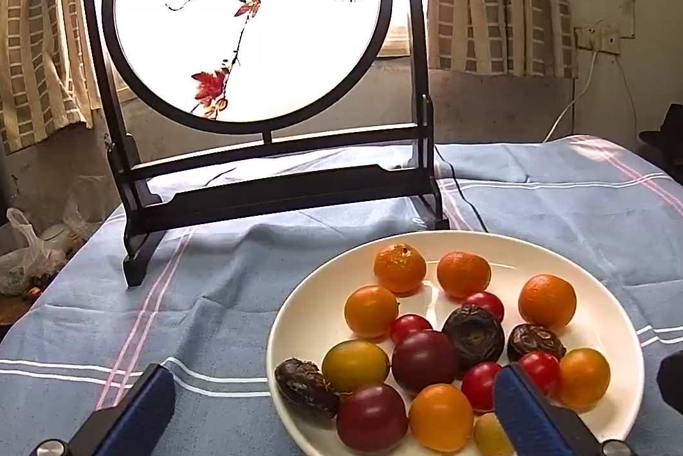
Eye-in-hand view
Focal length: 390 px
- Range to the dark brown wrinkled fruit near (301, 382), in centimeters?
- 20.6 cm
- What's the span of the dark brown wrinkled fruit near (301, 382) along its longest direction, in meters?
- 0.038 m
